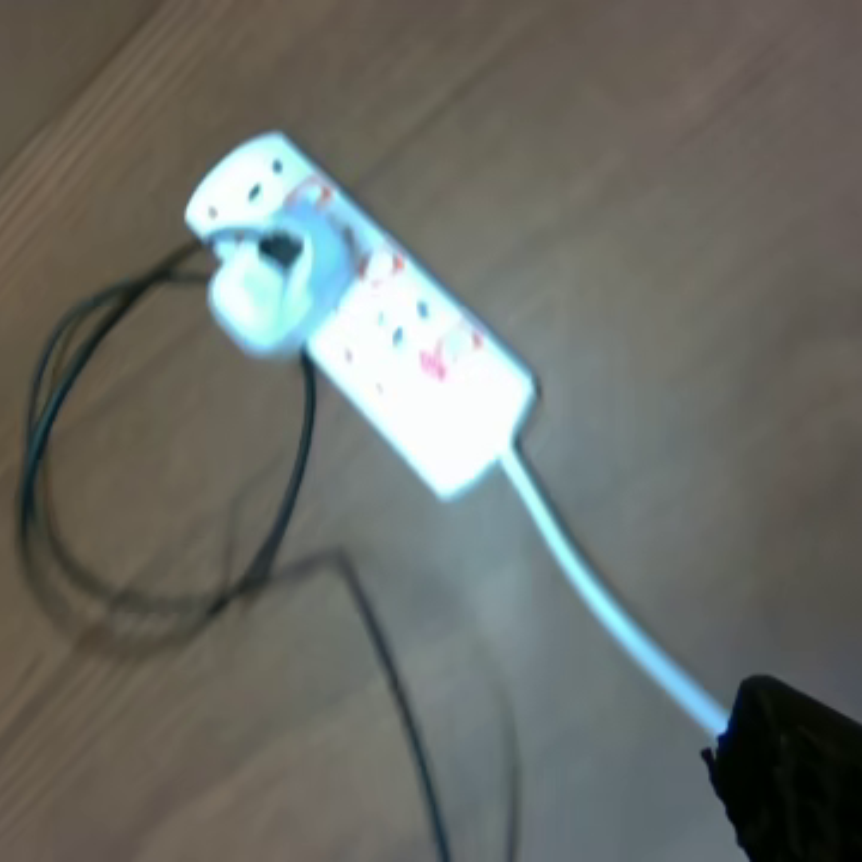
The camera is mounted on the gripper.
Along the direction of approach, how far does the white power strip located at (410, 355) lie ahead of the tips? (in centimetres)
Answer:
27.2 cm
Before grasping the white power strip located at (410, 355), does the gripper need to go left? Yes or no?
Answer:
no
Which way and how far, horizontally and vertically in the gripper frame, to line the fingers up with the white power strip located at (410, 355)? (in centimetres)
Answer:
right by 2.5 cm; down by 4.9 cm
